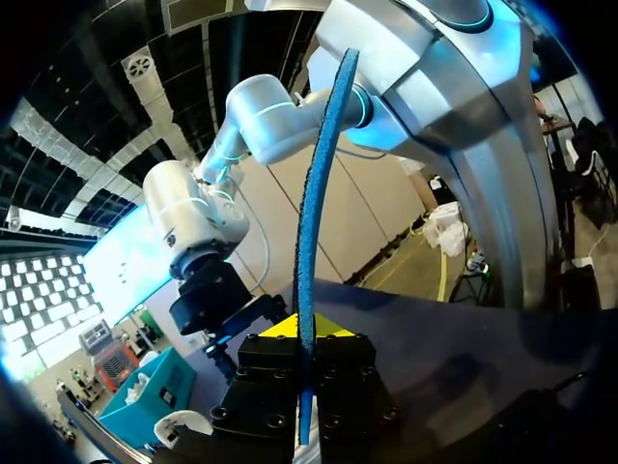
Please tell me the depth of the spot at pixel (x=371, y=183) as seen from the camera. Give it in m. Answer: 2.47 meters.
How far from the camera would you say the spot at pixel (x=171, y=385) is? Give it in m. Answer: 0.38 meters.
Which is farther out, the spot at pixel (x=299, y=78) or the spot at pixel (x=152, y=258)? Answer: The spot at pixel (x=299, y=78).
Let me know the depth of the spot at pixel (x=301, y=105). Give it in m. Answer: 0.34 meters.
